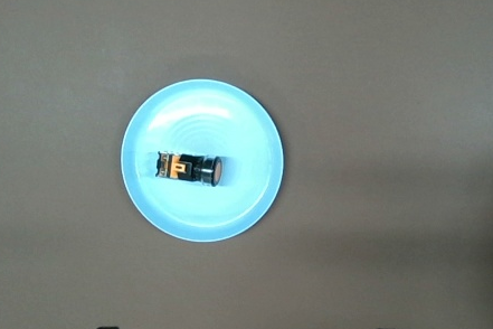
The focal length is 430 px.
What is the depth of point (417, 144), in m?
0.513
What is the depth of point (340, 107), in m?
0.508
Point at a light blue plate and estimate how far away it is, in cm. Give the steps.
Position in the image: (210, 118)
Opposite edges: (121, 160), (283, 160)
Apparent size = 283 - 121 = 162 px
Actual size ~ 18.8 cm
Distance = focal length * actual size / apparent size = 430 * 18.8 / 162 = 49.9 cm
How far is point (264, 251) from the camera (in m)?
0.531
